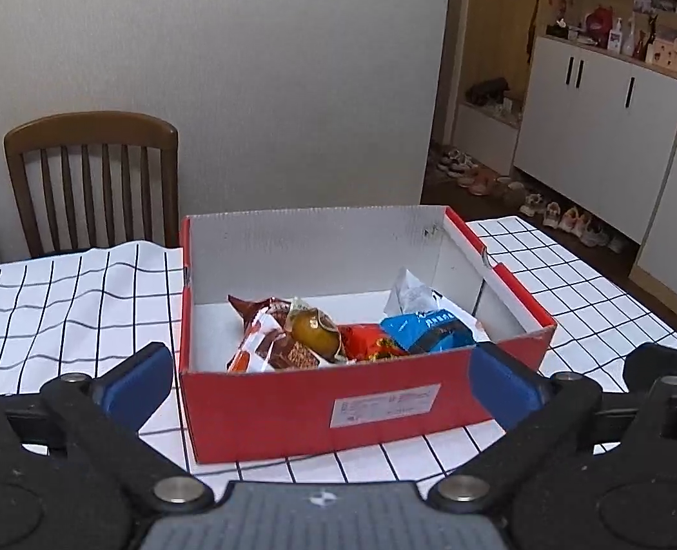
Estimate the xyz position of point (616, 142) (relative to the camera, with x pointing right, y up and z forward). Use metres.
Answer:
(1.296, 0.585, 1.910)

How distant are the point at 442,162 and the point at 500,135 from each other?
0.408 m

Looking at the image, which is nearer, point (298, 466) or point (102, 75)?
point (298, 466)

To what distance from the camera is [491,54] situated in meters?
2.813

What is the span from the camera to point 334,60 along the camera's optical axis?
1.140 metres

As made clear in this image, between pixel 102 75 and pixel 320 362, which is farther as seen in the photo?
pixel 102 75

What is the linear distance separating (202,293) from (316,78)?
85.4 cm

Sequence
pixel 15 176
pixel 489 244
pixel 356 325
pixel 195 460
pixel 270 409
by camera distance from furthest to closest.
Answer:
pixel 15 176
pixel 489 244
pixel 356 325
pixel 195 460
pixel 270 409

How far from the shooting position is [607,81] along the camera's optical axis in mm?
1865

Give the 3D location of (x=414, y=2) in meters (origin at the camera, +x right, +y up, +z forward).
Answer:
(0.211, 0.718, 1.128)

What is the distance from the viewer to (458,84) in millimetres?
2894

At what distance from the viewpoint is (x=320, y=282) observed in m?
0.507

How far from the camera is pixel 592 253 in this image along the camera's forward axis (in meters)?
2.171

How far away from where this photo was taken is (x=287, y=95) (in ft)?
3.763

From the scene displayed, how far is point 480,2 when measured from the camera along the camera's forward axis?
2603 mm

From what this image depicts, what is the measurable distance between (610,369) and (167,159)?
918 millimetres

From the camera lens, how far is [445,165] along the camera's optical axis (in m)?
2.870

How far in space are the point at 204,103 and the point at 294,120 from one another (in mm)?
240

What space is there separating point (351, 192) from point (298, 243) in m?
0.931

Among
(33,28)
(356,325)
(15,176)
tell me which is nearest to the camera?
(356,325)

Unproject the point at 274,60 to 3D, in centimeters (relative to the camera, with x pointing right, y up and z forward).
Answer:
(-15.5, 51.8, 108.4)

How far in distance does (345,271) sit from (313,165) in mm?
835

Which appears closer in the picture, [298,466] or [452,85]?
[298,466]
